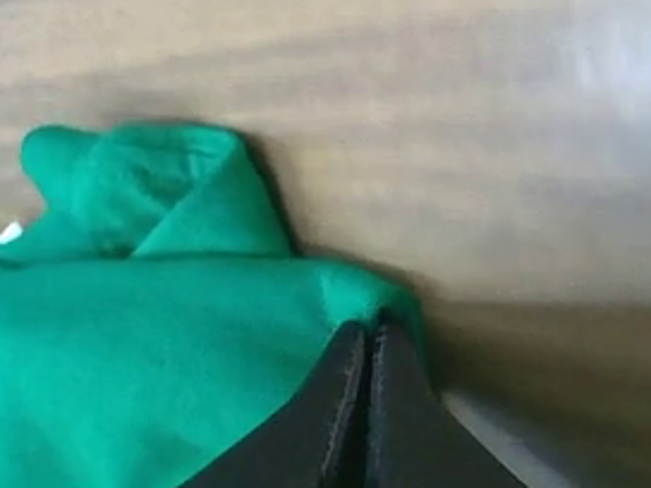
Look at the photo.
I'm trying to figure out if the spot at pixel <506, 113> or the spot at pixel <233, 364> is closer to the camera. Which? The spot at pixel <506, 113>
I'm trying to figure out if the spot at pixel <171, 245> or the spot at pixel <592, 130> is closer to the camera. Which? The spot at pixel <592, 130>
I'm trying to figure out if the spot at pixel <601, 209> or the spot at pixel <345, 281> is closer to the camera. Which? The spot at pixel <601, 209>
